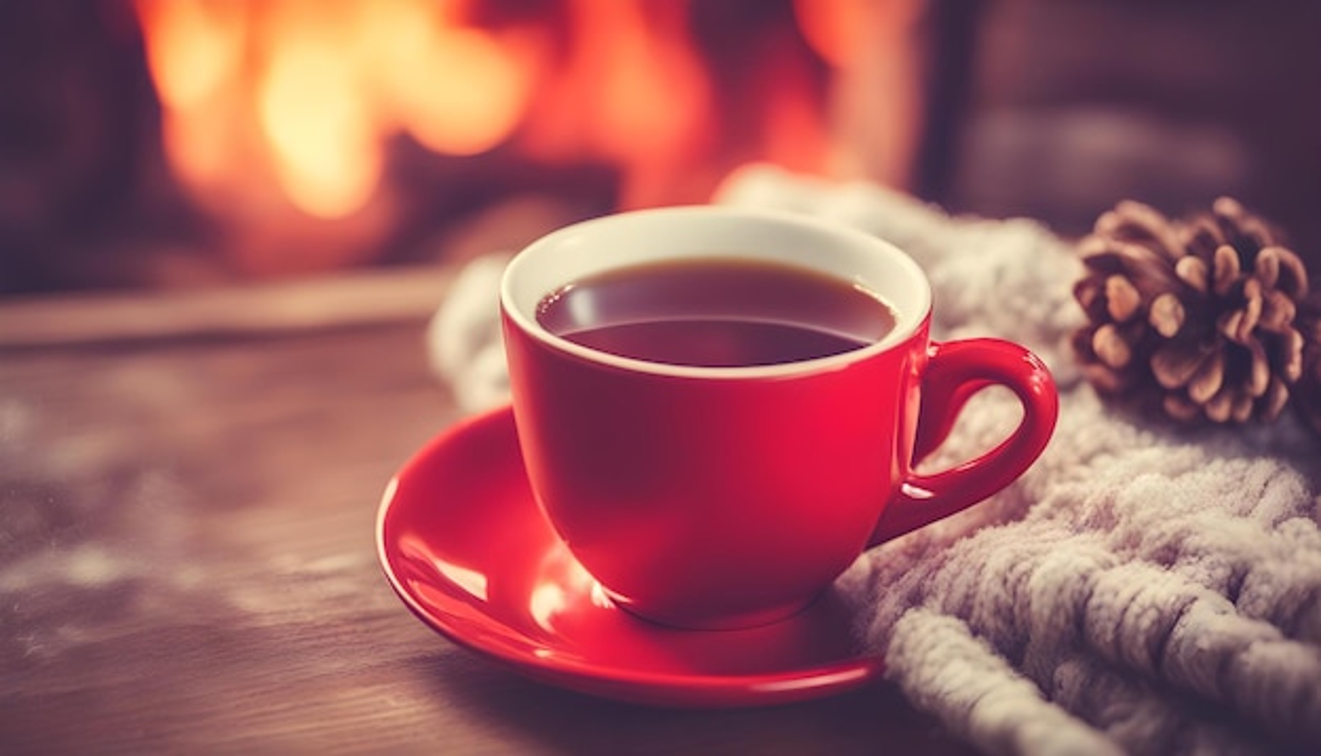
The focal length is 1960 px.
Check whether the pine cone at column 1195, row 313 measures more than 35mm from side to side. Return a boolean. True
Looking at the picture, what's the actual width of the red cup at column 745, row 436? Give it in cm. I'd say 10.3cm.
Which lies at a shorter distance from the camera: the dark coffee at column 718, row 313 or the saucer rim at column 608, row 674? The saucer rim is closer.
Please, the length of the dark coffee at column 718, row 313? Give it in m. I'd guess 0.076m.
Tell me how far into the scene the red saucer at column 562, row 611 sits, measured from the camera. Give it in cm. 40.6cm, roughly.
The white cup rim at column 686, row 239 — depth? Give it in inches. About 17.2in.
